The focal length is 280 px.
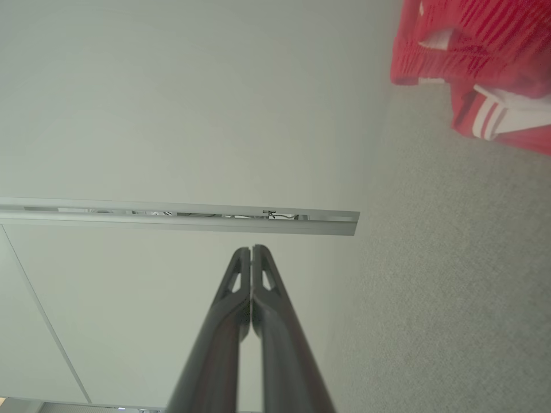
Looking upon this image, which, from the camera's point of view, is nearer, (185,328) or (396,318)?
(396,318)

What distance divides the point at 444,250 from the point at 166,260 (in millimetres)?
516

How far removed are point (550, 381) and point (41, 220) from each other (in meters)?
0.72

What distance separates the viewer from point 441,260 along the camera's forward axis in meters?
0.24

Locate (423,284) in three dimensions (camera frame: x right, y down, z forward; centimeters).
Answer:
(12.9, 6.9, 25.9)

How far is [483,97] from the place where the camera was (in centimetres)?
17.1

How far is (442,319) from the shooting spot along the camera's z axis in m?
0.23

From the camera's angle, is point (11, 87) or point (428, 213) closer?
point (428, 213)

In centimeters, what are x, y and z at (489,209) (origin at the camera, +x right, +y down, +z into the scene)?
(13.6, 0.2, 18.9)

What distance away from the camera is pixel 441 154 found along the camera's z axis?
24.2 cm

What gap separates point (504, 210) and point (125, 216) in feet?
1.84

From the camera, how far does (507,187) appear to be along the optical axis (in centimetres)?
17.7

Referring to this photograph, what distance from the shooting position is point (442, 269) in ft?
0.77

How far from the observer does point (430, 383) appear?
242 millimetres

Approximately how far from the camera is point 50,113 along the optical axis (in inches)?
16.76

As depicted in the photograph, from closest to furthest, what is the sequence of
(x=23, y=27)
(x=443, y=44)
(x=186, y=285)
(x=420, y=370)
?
(x=443, y=44), (x=420, y=370), (x=23, y=27), (x=186, y=285)

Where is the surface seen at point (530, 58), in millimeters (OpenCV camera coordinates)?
(89, -51, 101)

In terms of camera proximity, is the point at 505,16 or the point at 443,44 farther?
the point at 443,44

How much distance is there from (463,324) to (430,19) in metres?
0.20

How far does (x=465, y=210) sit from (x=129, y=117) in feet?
1.53

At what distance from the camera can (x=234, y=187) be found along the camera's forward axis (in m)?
0.52

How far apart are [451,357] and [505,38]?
0.21 meters

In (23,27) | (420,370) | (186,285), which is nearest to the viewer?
(420,370)
